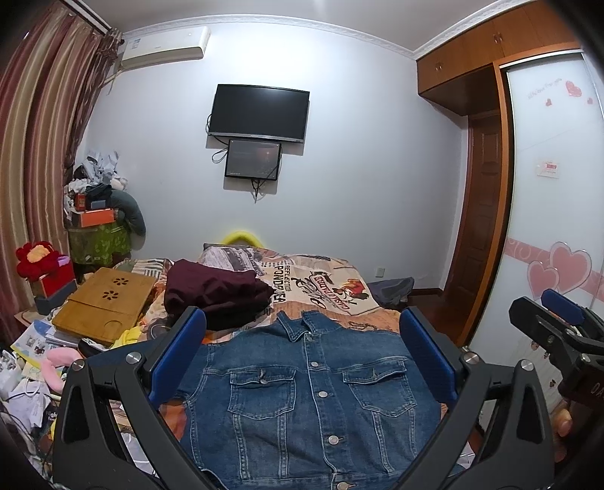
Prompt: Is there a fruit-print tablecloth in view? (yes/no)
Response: no

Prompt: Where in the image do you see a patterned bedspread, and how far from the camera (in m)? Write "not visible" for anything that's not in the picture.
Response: [324, 287], 0.980 m

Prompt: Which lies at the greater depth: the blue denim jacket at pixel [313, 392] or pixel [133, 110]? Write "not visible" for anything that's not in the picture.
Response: pixel [133, 110]

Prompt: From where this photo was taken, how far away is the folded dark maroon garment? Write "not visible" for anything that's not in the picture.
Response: 0.538 m

